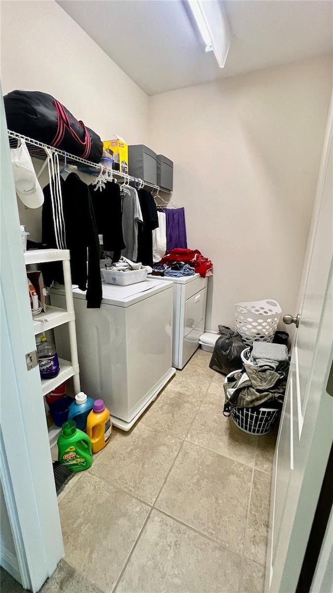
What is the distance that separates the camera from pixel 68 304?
1.42 meters

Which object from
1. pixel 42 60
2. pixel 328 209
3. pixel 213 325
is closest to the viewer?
pixel 328 209

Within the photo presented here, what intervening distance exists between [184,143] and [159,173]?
511 millimetres

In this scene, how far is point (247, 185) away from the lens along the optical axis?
8.02ft

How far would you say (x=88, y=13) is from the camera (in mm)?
1695

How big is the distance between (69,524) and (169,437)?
2.24 ft

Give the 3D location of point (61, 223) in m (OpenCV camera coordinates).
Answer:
(-0.67, -0.46, 1.49)

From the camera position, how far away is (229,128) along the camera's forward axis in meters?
2.40

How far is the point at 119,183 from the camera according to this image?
87.4 inches

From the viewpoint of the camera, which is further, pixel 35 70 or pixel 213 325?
pixel 213 325

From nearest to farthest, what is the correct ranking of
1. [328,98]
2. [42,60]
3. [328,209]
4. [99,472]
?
[328,209] < [99,472] < [42,60] < [328,98]

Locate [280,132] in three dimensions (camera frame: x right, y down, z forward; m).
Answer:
(1.09, -1.56, 2.23)

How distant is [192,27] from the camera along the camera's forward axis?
181cm

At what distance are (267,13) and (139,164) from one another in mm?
1363

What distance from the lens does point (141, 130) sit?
2.63m

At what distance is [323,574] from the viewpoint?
426mm

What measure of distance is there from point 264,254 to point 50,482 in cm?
248

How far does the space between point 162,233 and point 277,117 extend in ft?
5.01

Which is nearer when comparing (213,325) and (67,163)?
(67,163)

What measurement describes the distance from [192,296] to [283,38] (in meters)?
2.21

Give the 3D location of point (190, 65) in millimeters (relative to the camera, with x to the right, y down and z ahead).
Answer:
(219, -2134, 2168)

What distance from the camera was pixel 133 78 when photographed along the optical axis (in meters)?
2.38

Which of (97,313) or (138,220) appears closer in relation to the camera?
(97,313)
